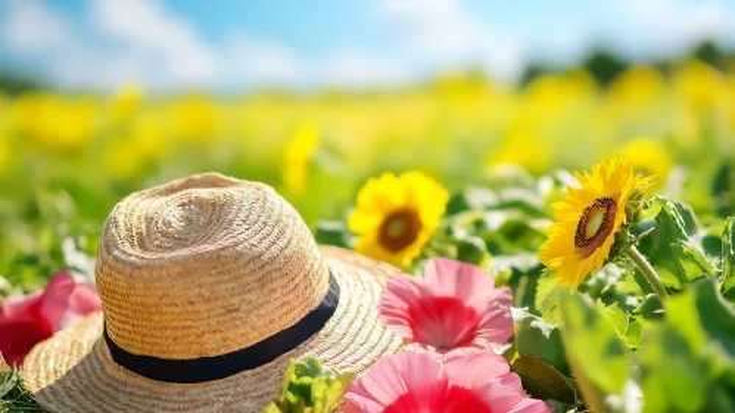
The distance from the camera to the sunflower brown center at pixel (595, 224) is 1.1 m.
The Euclidean distance from the sunflower brown center at pixel (595, 224) to the pink petal at pixel (457, 280) measures 0.2 m.
The spot at (681, 255) is at a depth of 1.2 m.
The pink petal at pixel (457, 280) is at a depth of 1.3 m.
The depth of the hat crown is 1.2 m.
The range from the camera to the pink flower at pixel (448, 309) is 1.3 m.
Checking the spot at (84, 304) against the spot at (339, 309), the one with less depth is the spot at (339, 309).
